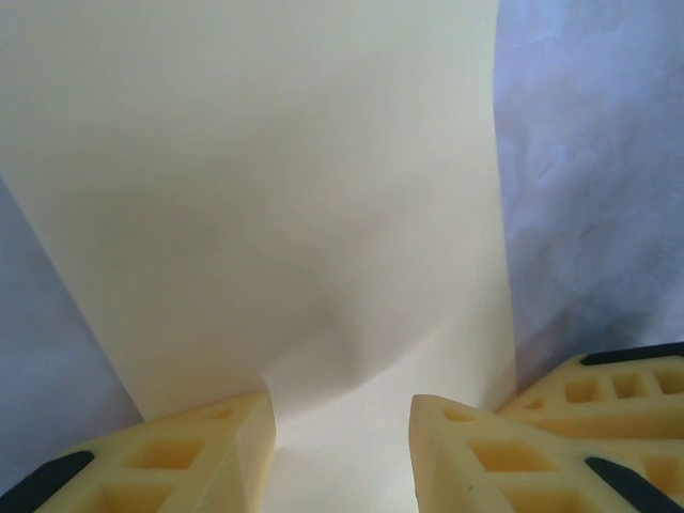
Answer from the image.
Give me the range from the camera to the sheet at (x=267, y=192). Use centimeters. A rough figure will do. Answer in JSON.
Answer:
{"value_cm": 8}
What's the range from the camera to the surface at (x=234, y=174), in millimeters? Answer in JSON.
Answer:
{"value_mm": 73}
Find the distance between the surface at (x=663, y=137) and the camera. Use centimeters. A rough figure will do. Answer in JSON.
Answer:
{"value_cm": 13}
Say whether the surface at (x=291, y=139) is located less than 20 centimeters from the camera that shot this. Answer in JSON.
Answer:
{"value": true}
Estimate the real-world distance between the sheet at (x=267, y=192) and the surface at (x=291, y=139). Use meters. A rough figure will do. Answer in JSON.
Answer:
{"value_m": 0.01}
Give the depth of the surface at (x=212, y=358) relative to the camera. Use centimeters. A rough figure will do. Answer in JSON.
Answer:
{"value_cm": 8}
